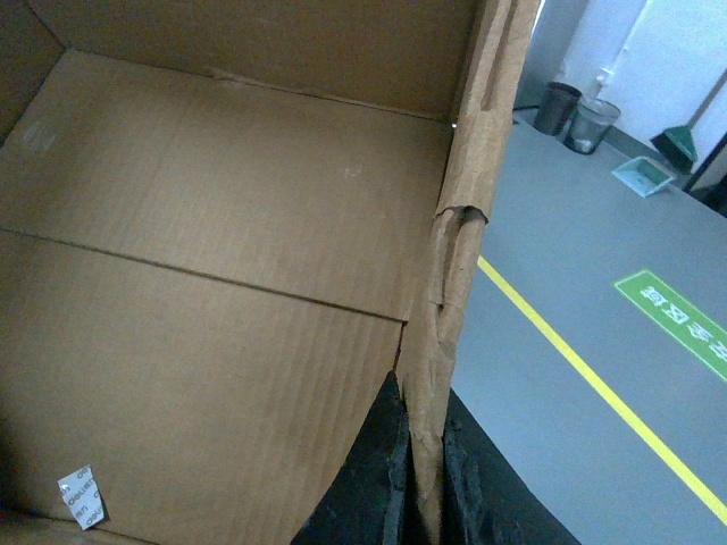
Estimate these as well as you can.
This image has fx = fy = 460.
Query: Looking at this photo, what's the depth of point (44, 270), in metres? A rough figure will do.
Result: 0.27
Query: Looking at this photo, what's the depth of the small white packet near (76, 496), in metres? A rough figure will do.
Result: 0.24
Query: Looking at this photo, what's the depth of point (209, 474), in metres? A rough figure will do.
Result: 0.24
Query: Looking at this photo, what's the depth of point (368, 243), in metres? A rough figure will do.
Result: 0.29
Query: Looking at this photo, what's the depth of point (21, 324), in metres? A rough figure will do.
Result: 0.26
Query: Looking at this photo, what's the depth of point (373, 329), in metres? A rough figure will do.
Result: 0.27
